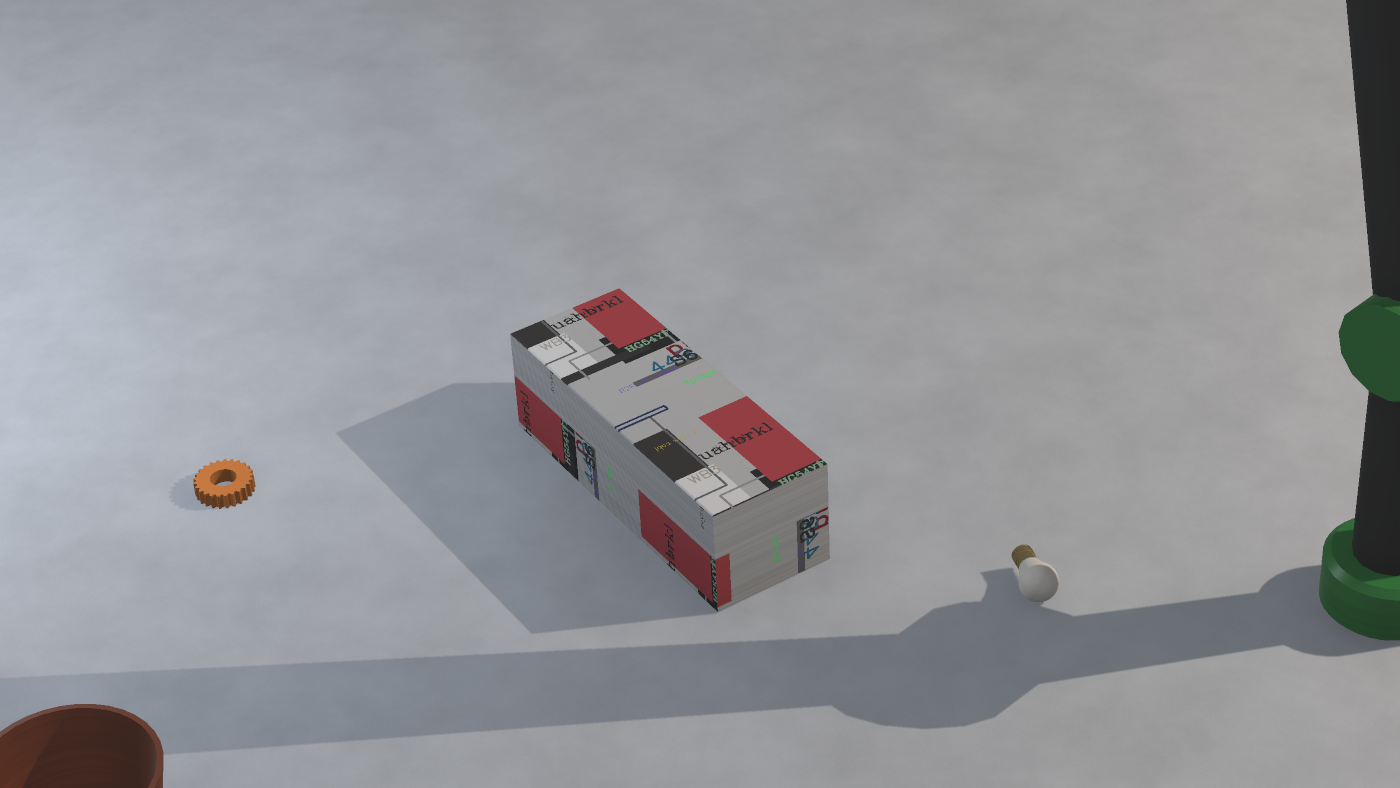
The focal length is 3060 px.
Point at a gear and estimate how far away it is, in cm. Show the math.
Position in the image: (226, 492)
Edges: (194, 488), (253, 478)
Size in the image = √((253 - 194)² + (488 - 478)²) = 60 px
Real size ≈ 3.3 cm
Distance = focal length × real size / size in the image = 3060 × 3.3 / 60 = 168.3 cm
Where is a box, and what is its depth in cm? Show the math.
Position in the image: (672, 448)
Edges: (610, 509), (730, 382)
Size in the image = √((730 - 610)² + (509 - 382)²) = 175 px
Real size ≈ 9.7 cm
Distance = focal length × real size / size in the image = 3060 × 9.7 / 175 = 169.6 cm
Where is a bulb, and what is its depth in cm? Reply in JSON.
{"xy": [1034, 575], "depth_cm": 160.7}
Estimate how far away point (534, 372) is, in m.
1.712
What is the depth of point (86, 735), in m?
1.472
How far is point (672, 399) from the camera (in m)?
1.665
